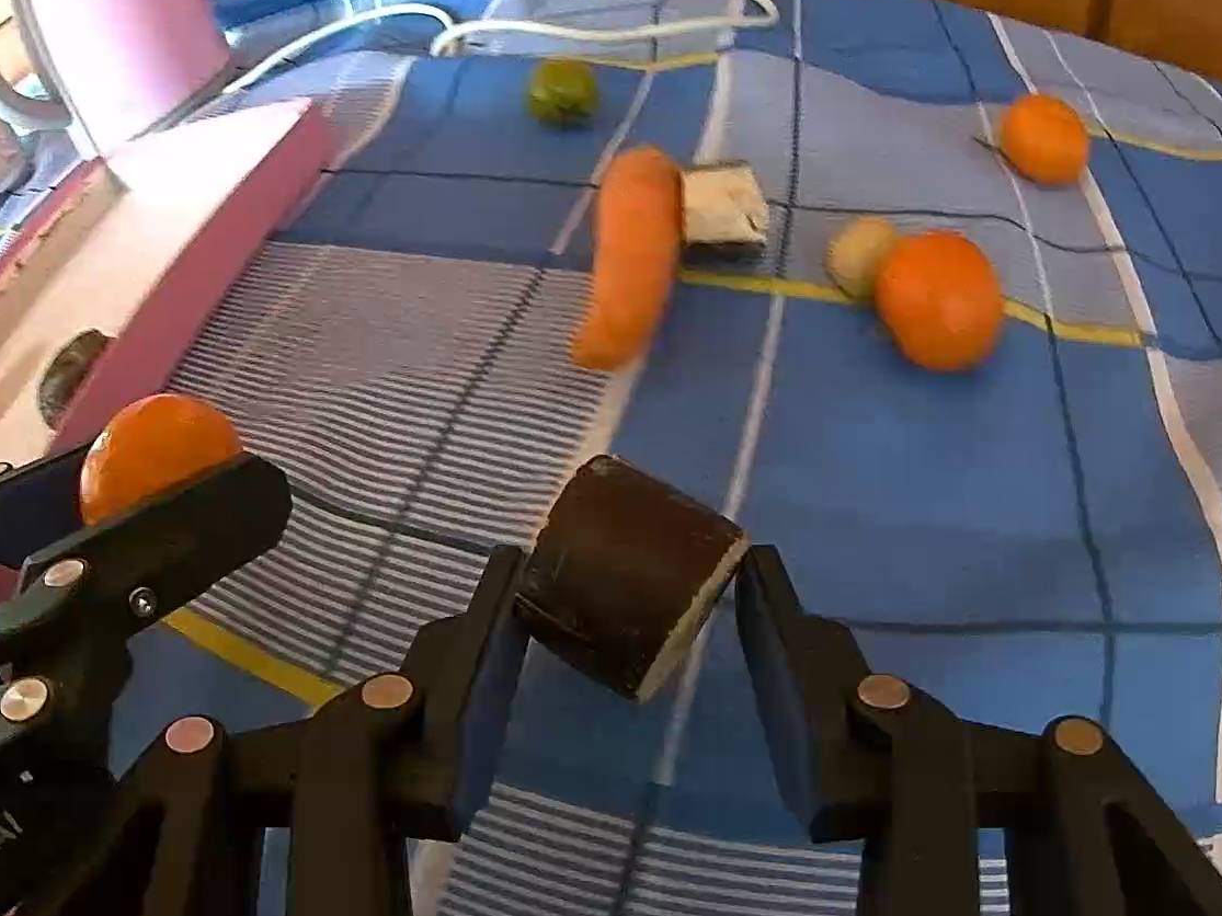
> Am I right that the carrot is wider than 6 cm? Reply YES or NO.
NO
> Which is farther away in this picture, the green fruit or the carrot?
the green fruit
